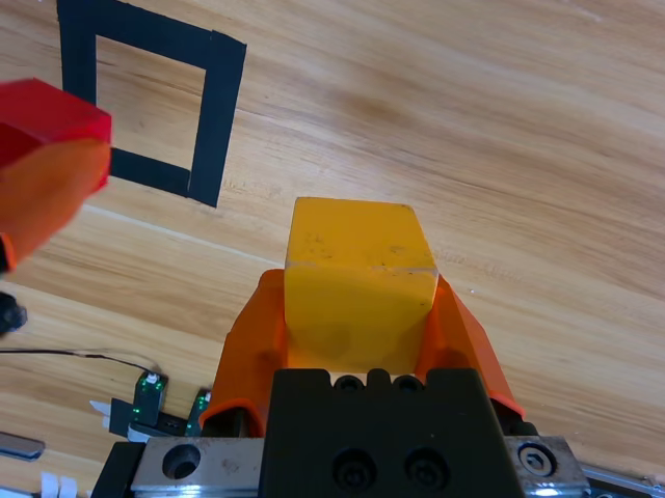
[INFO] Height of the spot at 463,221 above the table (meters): 0.00
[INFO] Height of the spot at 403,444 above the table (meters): 0.20
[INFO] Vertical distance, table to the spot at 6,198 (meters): 0.13
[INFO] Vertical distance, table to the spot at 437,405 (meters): 0.19
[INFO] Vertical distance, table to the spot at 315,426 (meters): 0.20
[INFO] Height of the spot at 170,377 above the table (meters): 0.00
